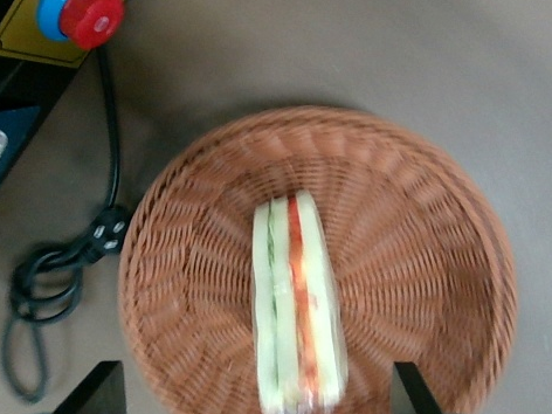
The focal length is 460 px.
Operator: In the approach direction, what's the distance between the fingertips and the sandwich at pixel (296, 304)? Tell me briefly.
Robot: Roughly 13.1 centimetres.
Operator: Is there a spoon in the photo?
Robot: No, there isn't.
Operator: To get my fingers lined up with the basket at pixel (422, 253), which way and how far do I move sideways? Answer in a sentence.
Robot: My estimate is 11.5 centimetres to the right.
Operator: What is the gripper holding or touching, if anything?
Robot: The gripper doesn't appear to be holding or touching anything.
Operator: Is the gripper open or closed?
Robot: It is open.
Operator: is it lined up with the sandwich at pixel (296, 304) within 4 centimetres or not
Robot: yes
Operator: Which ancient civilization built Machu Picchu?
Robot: Machu Picchu was built by the Inca.
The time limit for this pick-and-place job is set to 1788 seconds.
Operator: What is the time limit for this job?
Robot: The time limit is 1788 seconds.
